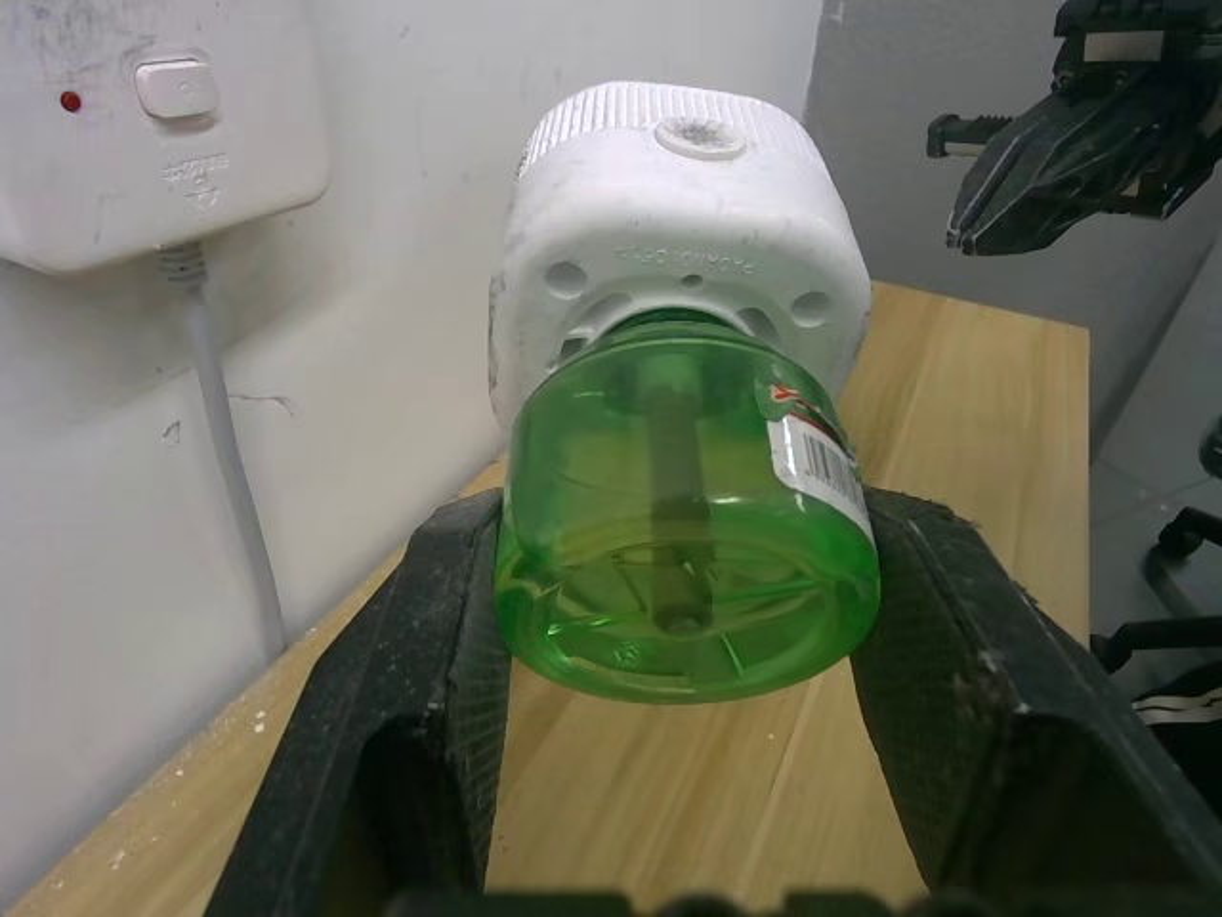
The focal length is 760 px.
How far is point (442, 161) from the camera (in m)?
0.315
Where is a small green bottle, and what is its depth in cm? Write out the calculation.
Position in the image: (690, 562)
Edge pixels: (505, 506), (863, 506)
Span in pixels = 863 - 505 = 358 px
Physical span ≈ 3.6 cm
Distance from the camera = focal length · physical span / span in pixels = 760 · 3.6 / 358 = 7.6 cm
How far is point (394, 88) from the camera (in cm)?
27.9
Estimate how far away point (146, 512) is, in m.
0.239
